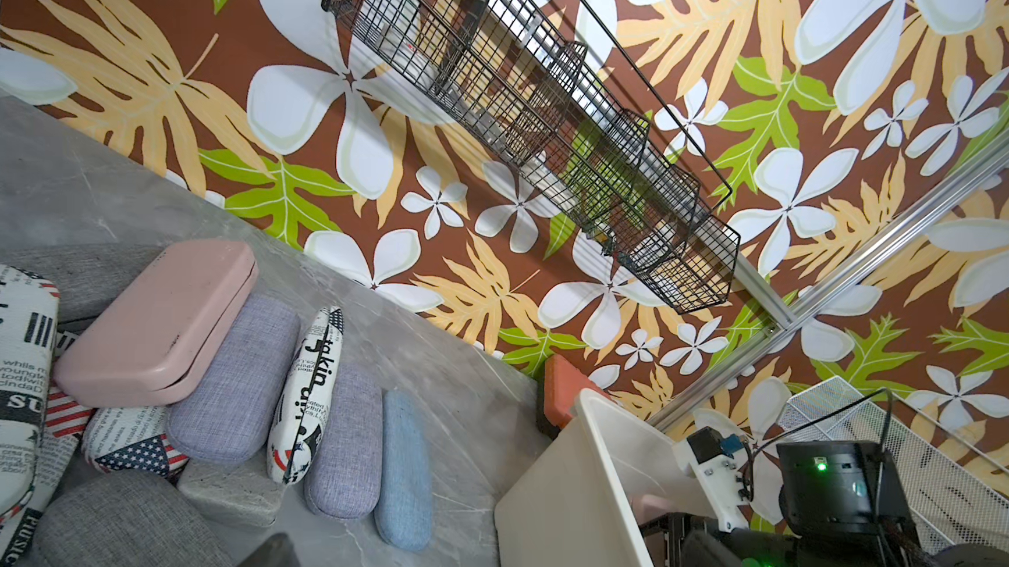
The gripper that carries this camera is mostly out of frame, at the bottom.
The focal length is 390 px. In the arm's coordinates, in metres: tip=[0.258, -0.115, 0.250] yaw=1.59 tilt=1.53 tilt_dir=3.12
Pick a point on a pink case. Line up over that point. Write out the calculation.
Pink case: pixel (138, 362)
Where the gripper would land: below the picture
Gap right in the picture ≈ -0.139 m
Gap up in the picture ≈ 0.143 m
Picture right, in the arm's axes = (cos(yaw), sin(yaw)) = (cos(1.59), sin(1.59)) = (-0.019, 1.000)
Picture up, in the arm's axes = (-sin(yaw), cos(yaw)) = (-1.000, -0.019)
Move = gap right × picture right + gap up × picture up = -0.139 × (-0.019, 1.000) + 0.143 × (-1.000, -0.019) = (-0.140, -0.142) m
Target = tip + move = (0.258, -0.115) + (-0.140, -0.142) = (0.118, -0.257) m
Distance to move = √((-0.140)² + (-0.142)²) = 0.199 m
Lined up before the move (within 0.02 m)? 0.199 ≥ 0.02, so no
